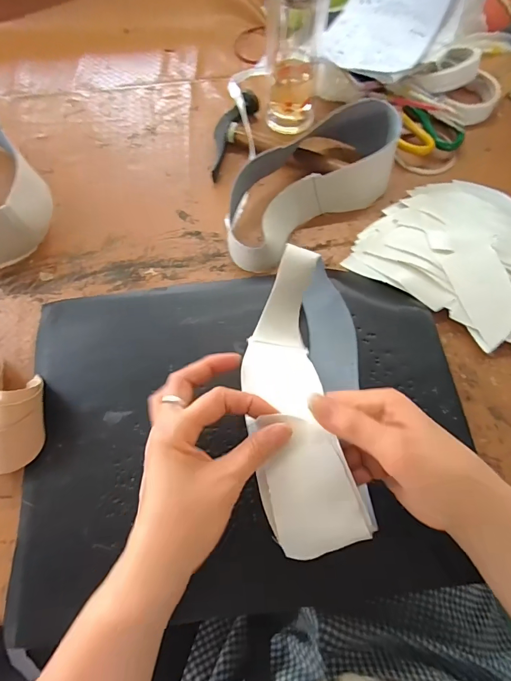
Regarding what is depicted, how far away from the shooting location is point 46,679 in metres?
0.23

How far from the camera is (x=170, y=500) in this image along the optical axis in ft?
0.76

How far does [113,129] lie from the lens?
56.4 cm

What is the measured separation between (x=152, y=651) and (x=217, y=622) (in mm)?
196

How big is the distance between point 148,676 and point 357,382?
0.28 m

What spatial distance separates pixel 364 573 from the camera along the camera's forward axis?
564 millimetres

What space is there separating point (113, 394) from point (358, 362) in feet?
0.81

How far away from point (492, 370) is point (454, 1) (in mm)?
486

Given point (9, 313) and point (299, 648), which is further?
point (9, 313)

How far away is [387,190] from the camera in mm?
507

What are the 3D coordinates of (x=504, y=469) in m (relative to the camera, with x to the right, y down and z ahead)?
(0.237, 0.123, 0.369)

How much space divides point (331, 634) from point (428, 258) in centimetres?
38.6

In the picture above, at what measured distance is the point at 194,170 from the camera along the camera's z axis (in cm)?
52.7

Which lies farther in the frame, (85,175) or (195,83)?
(195,83)

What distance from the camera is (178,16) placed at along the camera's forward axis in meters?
0.69

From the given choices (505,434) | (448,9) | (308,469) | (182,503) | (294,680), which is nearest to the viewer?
(182,503)

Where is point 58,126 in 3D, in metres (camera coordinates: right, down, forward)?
(-0.286, -0.311, 0.563)

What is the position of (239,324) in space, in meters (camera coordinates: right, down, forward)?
(-0.017, -0.017, 0.418)

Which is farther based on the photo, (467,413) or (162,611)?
(467,413)

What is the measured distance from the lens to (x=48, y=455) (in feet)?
1.18

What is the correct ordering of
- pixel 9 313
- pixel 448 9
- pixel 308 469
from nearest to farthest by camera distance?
pixel 308 469 → pixel 9 313 → pixel 448 9

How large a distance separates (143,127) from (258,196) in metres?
0.21

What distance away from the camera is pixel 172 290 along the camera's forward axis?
1.431ft
